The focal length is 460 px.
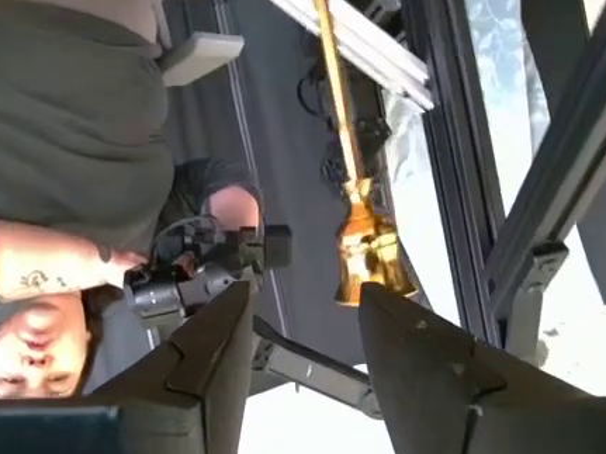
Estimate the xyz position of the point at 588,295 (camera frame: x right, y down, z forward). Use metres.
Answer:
(1.292, 0.312, 2.155)

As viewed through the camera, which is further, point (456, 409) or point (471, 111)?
point (471, 111)

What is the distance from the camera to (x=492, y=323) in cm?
27.3

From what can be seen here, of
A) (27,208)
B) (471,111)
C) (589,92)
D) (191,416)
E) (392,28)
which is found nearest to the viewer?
(191,416)

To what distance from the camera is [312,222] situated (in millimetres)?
1910

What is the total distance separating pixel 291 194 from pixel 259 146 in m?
0.24

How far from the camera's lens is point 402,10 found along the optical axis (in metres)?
0.30

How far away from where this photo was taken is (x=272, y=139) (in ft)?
6.19

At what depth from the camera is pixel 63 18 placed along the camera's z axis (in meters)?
0.49

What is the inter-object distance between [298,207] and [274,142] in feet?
0.94

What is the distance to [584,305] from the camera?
7.071ft

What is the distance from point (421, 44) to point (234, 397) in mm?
271

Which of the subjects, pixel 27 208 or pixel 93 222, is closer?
pixel 27 208

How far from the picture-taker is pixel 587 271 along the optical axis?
84.90 inches

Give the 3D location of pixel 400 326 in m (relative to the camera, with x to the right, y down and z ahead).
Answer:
(0.017, 0.018, 0.082)

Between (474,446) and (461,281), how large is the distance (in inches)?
9.79

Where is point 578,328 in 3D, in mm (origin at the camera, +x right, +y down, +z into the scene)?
(1293, 476, 2232)

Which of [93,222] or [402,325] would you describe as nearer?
[402,325]

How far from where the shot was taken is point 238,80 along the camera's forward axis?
1.87 m

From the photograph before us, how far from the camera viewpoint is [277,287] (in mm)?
1903

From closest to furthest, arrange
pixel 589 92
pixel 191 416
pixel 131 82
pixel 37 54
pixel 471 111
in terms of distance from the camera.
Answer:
pixel 191 416, pixel 589 92, pixel 471 111, pixel 37 54, pixel 131 82

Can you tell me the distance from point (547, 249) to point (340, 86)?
13.3 cm

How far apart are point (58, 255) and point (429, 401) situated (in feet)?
1.89
